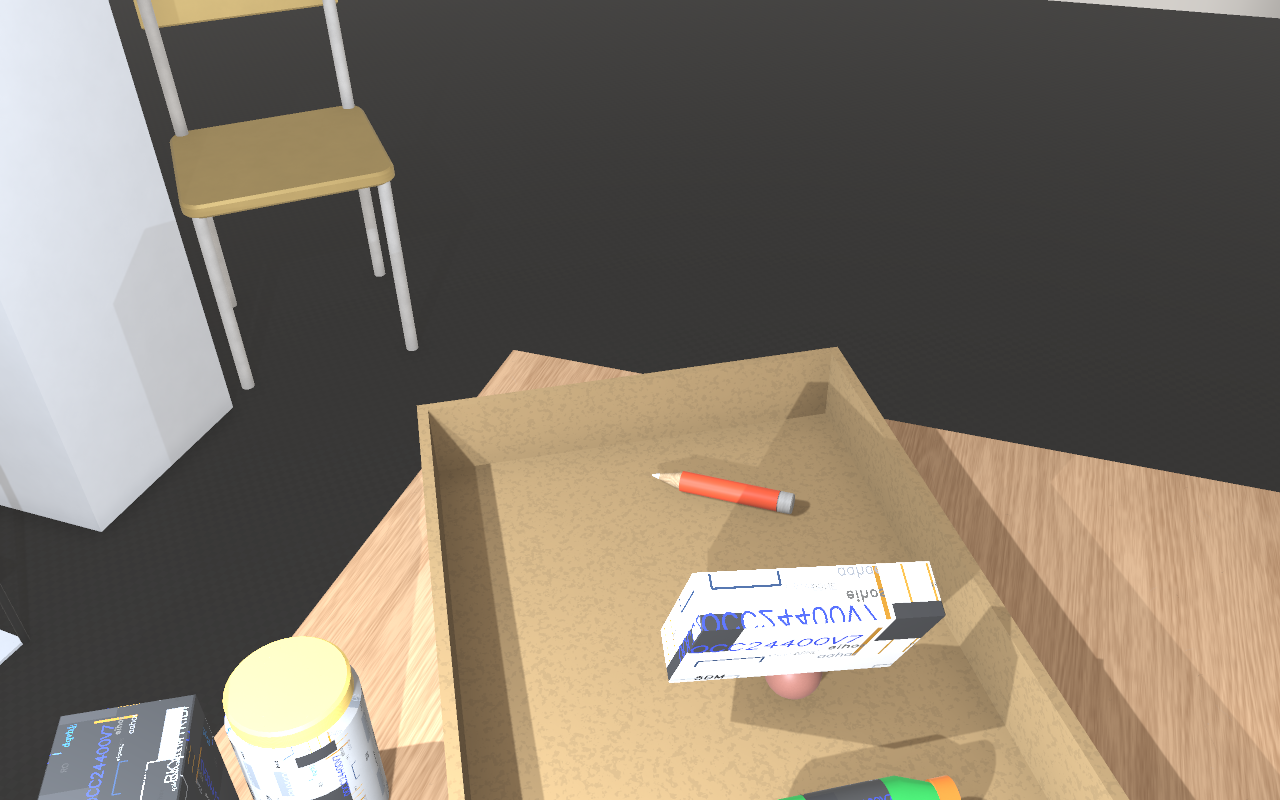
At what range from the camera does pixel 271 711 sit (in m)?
0.64

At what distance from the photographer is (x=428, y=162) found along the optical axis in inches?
135.02

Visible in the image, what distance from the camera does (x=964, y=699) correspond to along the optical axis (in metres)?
0.80

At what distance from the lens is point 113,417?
2073 millimetres

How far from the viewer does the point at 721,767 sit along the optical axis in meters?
0.76

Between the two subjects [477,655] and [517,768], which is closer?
[517,768]

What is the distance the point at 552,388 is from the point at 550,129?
2.78 meters

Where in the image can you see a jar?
[302, 724]

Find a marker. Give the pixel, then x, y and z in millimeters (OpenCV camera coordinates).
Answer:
(730, 491), at (80, 81, 965)

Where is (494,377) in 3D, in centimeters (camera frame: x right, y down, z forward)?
(-15.3, -2.4, 114.3)

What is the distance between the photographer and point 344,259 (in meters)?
2.94

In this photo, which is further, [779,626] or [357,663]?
[357,663]

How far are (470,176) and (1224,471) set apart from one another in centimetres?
221.5

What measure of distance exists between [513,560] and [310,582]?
1.19 m

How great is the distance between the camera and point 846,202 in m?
3.15

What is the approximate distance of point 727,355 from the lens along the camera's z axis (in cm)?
254.2

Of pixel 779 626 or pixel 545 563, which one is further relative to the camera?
pixel 545 563

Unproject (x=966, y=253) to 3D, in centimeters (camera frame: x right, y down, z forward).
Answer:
(87.2, -39.1, 290.3)

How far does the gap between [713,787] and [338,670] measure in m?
0.27
